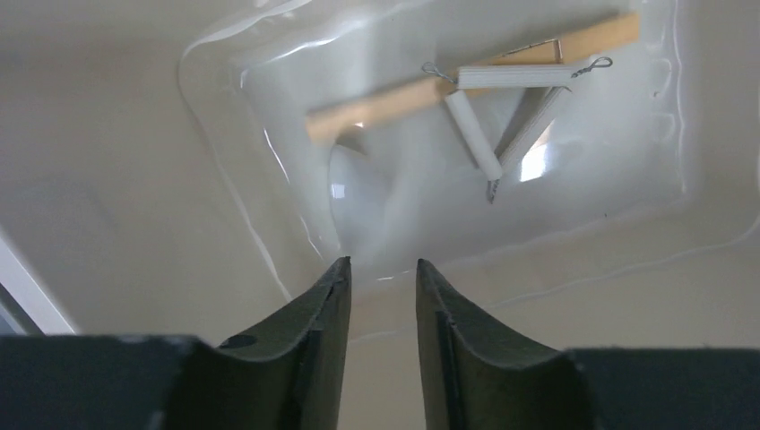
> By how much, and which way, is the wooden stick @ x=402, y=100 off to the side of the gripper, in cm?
1 centimeter right
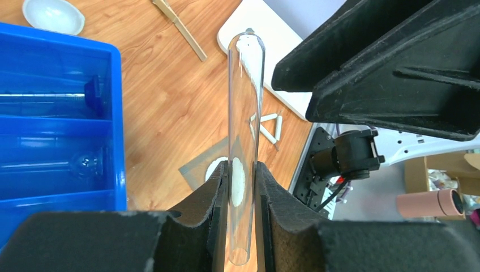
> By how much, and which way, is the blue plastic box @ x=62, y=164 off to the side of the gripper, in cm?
22 centimeters left
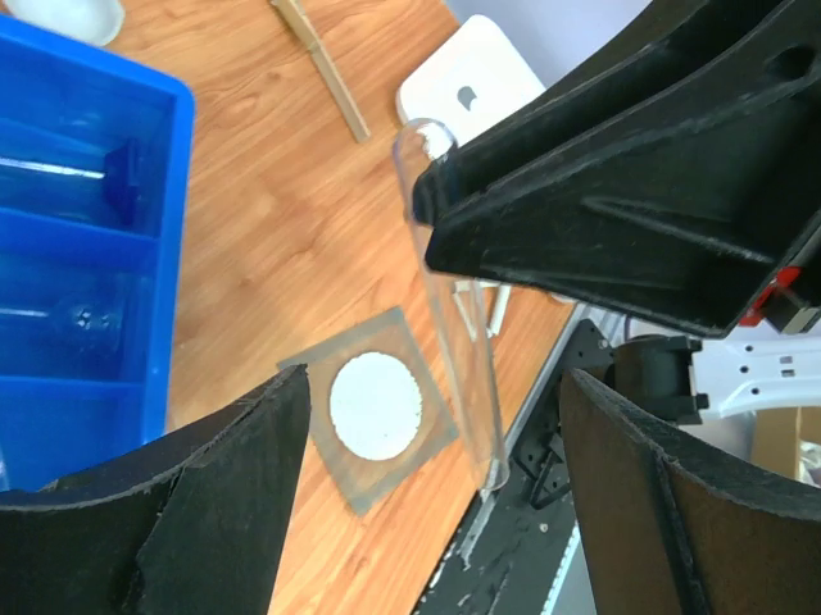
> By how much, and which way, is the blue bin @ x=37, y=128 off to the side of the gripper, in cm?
24 centimeters left
